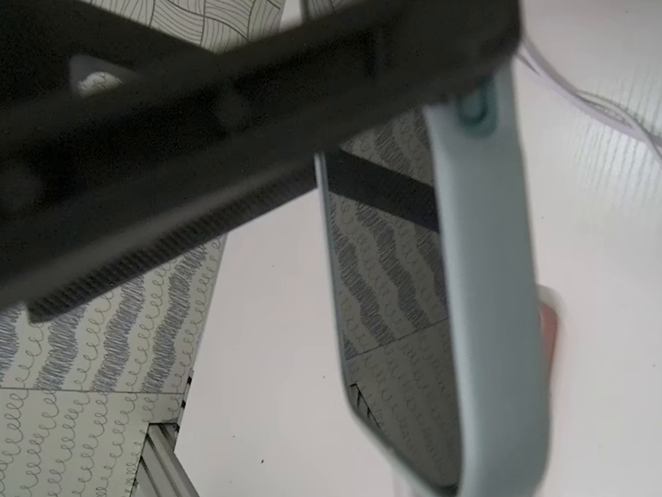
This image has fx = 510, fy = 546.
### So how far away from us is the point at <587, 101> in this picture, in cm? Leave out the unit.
26.5

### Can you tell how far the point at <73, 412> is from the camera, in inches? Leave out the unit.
27.5

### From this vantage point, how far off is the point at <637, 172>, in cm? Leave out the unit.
23.3

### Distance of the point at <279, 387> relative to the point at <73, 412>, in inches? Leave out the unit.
14.3

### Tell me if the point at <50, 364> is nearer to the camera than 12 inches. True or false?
False.

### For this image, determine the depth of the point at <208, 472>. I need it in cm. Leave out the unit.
55.7

